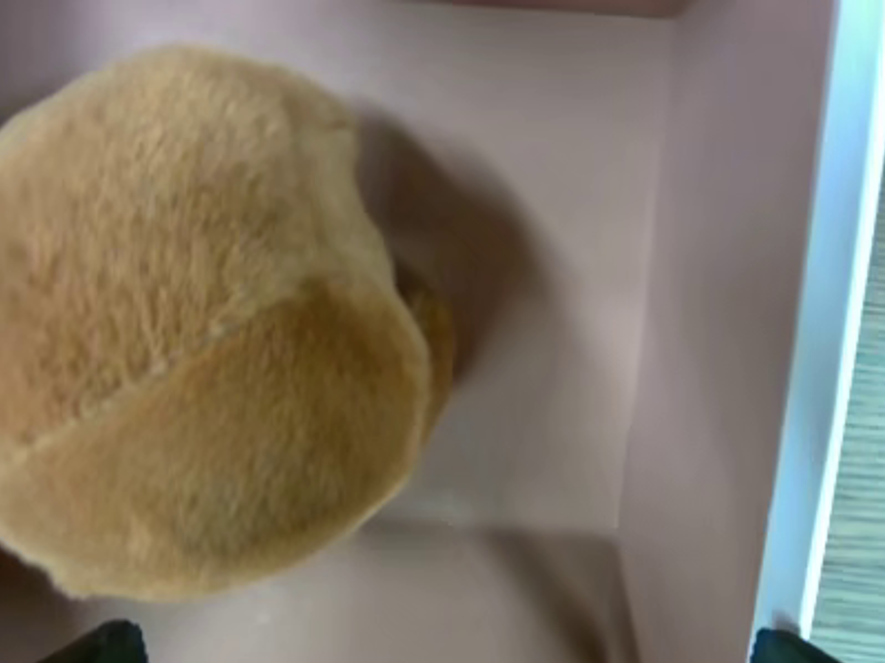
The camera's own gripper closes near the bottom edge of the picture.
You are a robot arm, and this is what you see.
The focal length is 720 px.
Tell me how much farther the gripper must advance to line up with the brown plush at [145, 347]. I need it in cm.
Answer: 1.9
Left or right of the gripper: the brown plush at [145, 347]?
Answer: left
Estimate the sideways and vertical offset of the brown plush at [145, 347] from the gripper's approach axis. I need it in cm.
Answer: 4.1 left, 3.7 up
